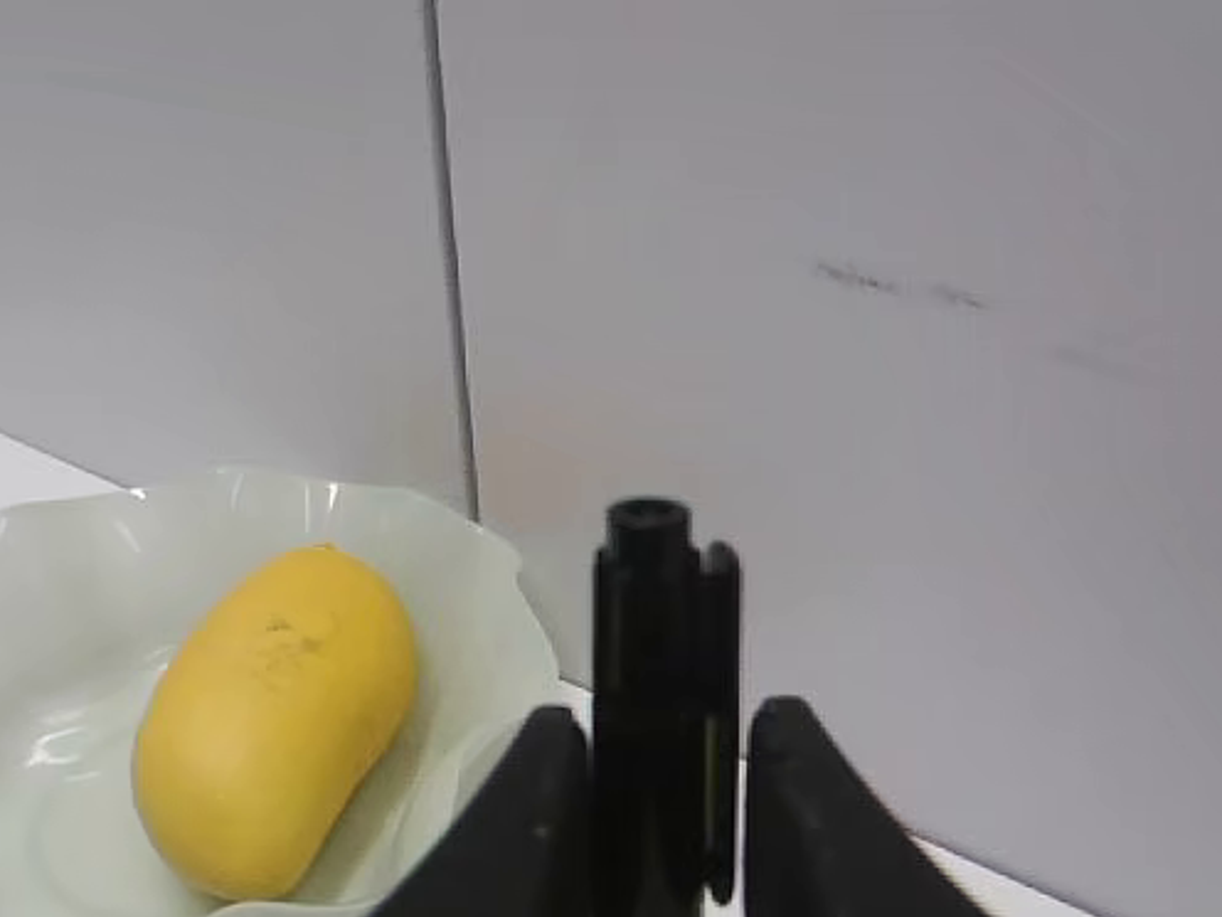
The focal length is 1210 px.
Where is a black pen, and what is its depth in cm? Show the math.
Position in the image: (666, 605)
Opposite edges: (594, 840), (732, 840)
Size in the image = 732 - 594 = 138 px
Real size ≈ 1.3 cm
Distance = focal length × real size / size in the image = 1210 × 1.3 / 138 = 11.4 cm
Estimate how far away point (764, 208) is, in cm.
28.1
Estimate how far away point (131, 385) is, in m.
0.499
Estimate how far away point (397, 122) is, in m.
0.339
